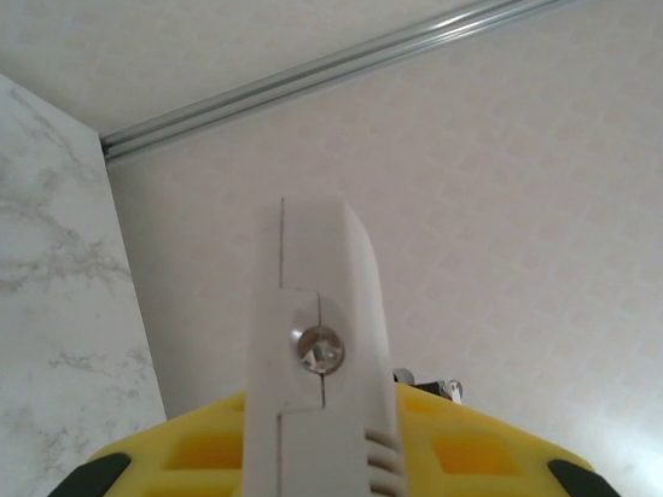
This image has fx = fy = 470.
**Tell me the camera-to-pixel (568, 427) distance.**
64.9cm.

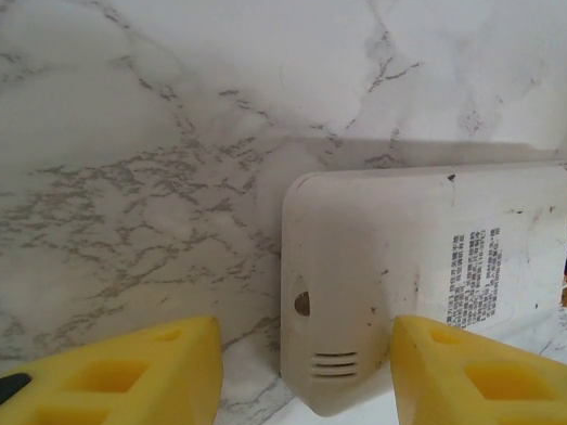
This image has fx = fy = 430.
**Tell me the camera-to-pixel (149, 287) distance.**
8.4cm.

